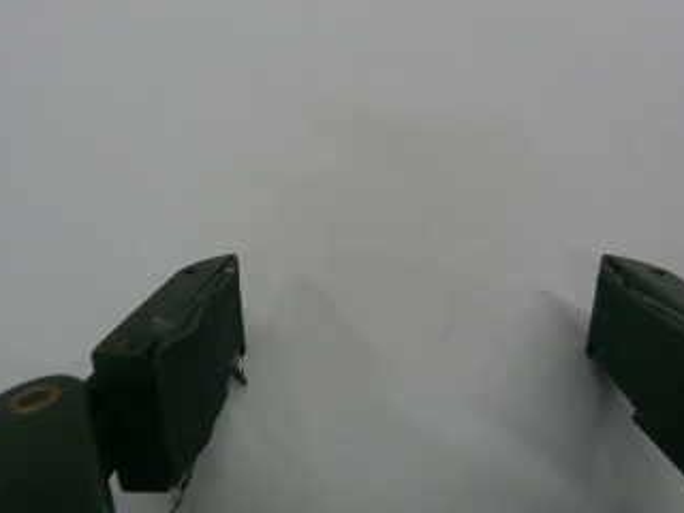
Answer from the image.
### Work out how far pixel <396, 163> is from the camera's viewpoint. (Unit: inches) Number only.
5.2

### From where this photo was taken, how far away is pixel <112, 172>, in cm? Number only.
13.8

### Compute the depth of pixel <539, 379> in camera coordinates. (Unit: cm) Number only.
10.4

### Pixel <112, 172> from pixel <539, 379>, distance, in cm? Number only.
12.8

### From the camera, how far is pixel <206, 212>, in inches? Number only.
5.1

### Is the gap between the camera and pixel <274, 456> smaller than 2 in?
no

